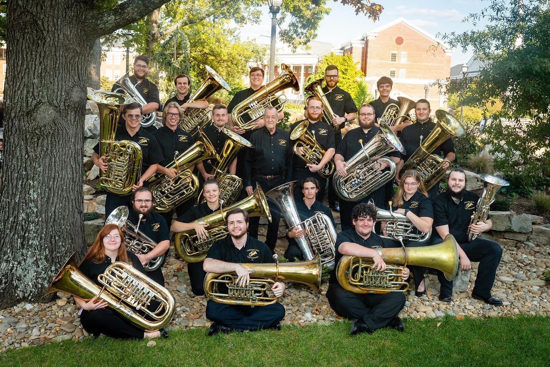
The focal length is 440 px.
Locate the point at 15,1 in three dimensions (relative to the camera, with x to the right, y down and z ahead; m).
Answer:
(-2.58, -1.82, 4.41)

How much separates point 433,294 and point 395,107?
9.33ft

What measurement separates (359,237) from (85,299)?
2.70 meters

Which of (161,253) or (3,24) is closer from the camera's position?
(161,253)

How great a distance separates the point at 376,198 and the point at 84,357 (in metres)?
3.88

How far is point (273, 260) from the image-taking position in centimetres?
465

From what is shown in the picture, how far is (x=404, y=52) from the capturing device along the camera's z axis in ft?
116

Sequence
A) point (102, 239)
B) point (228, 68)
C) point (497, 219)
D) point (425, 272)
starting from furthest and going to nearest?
point (228, 68) → point (497, 219) → point (425, 272) → point (102, 239)

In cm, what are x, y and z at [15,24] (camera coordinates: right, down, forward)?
(-260, -159, 444)

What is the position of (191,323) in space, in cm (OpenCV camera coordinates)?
(-84, 141, 446)

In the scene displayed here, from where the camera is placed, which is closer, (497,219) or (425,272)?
(425,272)

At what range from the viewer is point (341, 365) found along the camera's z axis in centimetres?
381

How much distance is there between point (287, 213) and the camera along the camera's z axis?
5.20 metres

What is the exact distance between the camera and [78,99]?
4.70 metres

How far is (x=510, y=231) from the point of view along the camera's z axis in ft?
22.5

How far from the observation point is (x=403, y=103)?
666 centimetres

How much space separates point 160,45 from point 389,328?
12024 millimetres

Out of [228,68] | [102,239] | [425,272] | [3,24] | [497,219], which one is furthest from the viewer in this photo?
[228,68]

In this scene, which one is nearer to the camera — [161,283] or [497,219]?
[161,283]

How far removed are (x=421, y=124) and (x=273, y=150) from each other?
2.19 meters

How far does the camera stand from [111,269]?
3844 mm

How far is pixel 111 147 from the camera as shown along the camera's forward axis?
16.1 feet

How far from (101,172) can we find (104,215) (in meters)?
1.66
